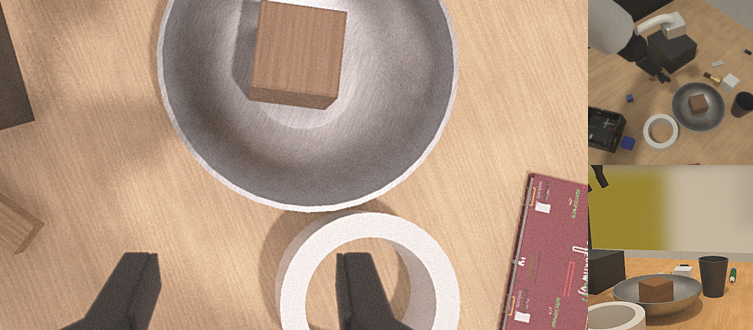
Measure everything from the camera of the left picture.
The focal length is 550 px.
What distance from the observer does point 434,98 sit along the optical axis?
1.099 feet

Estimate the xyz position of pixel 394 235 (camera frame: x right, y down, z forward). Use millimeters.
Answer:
(58, 41, 312)

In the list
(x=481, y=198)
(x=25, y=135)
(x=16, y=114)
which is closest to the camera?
(x=16, y=114)

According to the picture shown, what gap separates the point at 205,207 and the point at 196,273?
4.2cm

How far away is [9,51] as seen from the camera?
1.092 feet

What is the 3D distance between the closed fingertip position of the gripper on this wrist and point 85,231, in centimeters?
25.1

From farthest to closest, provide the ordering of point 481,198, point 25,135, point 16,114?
1. point 481,198
2. point 25,135
3. point 16,114

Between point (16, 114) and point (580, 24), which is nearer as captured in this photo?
point (16, 114)

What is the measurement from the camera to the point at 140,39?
35.1 centimetres

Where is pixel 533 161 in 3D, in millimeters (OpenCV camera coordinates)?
(164, -2, 373)

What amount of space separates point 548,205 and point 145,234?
265mm

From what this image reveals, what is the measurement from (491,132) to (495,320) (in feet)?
0.413

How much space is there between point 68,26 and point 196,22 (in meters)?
0.086

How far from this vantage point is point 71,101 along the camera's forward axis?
34.5cm

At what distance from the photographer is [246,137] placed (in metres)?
0.346

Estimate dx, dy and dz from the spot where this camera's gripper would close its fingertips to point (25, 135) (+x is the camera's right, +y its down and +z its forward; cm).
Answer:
(-15.8, -4.2, 21.9)

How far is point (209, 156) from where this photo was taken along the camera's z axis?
1.047 feet

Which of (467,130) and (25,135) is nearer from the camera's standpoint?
(25,135)

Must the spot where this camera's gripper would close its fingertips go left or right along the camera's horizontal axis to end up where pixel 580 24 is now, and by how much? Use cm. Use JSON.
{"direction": "right", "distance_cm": 21.0}

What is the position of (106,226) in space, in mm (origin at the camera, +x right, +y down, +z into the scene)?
(-118, 39, 343)

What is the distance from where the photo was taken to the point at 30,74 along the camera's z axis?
0.344 meters

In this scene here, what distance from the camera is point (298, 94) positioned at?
1.016 feet

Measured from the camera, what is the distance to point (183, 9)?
1.057 ft

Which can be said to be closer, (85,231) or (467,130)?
(85,231)

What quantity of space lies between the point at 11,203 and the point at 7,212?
0.013m

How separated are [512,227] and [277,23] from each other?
0.685 feet
